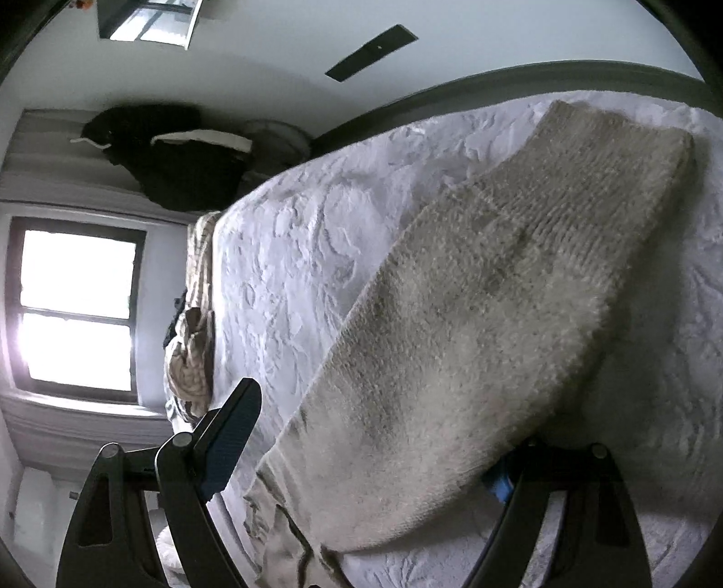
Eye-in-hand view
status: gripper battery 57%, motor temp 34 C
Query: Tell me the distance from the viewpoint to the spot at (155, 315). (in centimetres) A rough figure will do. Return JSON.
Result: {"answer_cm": 166}
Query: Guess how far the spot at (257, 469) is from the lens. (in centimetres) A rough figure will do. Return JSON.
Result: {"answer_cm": 34}
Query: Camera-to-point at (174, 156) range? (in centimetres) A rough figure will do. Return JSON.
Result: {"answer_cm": 114}
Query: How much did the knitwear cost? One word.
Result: Unknown
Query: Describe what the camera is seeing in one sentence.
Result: A sideways wrist-camera view of a room, with black gripper fingers over a grey-beige knitted garment on a pale textured bedcover, and a bright window in the background.
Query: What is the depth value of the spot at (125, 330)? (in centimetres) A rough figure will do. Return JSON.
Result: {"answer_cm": 154}
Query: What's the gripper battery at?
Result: The gripper battery is at 57%.
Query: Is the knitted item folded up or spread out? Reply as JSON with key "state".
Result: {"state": "spread out"}
